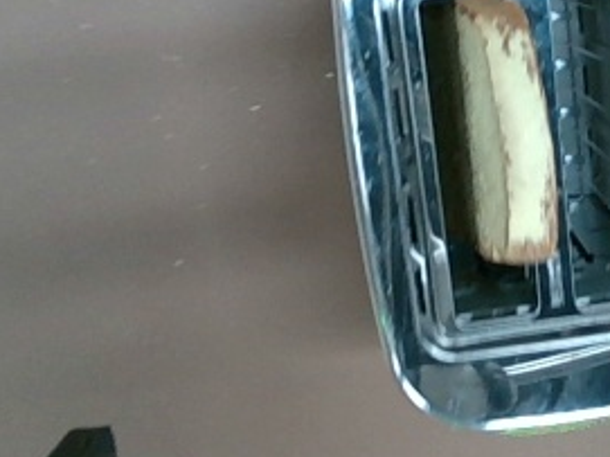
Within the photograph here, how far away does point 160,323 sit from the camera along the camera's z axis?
57.8 centimetres

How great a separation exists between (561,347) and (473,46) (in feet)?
0.452

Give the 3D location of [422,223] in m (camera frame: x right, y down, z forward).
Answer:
(0.049, -0.002, 0.357)

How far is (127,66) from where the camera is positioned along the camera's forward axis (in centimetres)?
52.7

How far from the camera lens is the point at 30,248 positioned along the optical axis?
22.38 inches

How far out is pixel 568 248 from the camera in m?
0.358

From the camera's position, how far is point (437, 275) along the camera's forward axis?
0.363 metres

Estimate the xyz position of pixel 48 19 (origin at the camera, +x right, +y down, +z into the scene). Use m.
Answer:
(-0.148, -0.123, 0.521)

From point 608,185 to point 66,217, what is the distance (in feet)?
1.073

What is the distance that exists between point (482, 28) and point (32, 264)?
14.28 inches

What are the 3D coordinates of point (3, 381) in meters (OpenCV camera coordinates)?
(-0.187, 0.094, 0.599)

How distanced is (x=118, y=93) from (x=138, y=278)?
117 mm

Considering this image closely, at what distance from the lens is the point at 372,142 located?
347mm

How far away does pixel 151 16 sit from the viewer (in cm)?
51.6

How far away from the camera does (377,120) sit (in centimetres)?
34.4

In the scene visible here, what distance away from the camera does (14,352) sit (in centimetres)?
59.2

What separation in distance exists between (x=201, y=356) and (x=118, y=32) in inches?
8.28
